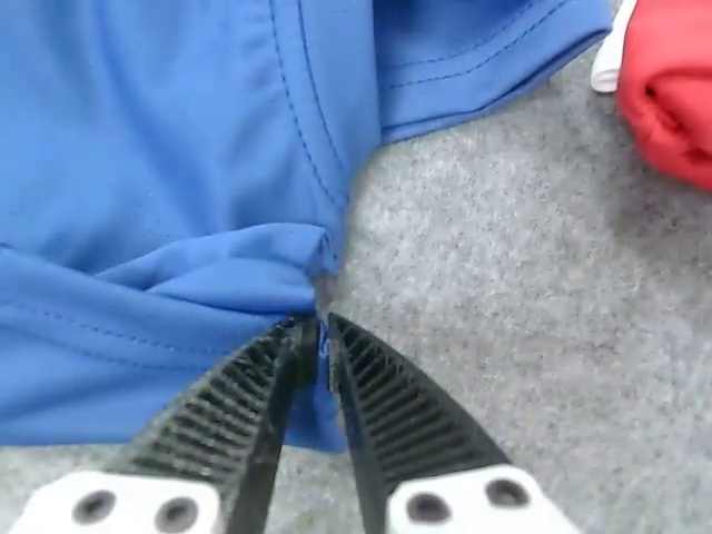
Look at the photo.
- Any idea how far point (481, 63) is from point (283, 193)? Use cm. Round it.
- ~6 cm
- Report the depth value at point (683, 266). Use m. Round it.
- Somewhere near 0.15 m.
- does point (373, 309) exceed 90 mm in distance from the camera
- Yep
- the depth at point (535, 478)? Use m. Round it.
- Depth: 0.14 m.
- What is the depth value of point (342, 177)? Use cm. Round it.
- Roughly 13 cm from the viewpoint.
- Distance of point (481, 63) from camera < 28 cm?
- Yep
